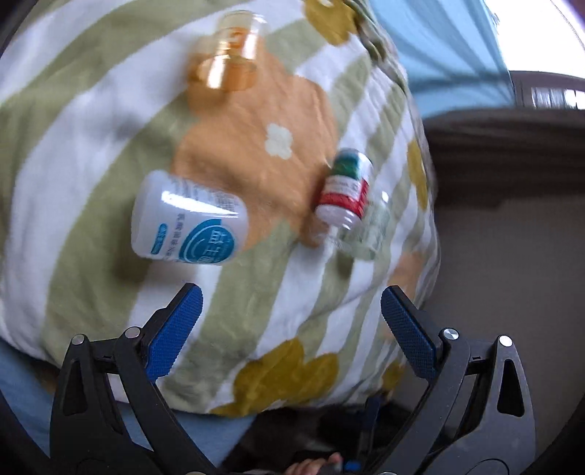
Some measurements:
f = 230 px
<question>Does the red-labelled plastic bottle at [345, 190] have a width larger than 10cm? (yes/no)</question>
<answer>no</answer>
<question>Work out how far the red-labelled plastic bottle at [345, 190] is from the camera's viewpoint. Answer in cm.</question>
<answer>Around 26.4cm.</answer>
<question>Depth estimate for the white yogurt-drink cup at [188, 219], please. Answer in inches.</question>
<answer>It's roughly 4.8in from the lens.</answer>
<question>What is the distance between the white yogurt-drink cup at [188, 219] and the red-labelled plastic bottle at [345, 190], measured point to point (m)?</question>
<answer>Roughly 0.192m.</answer>
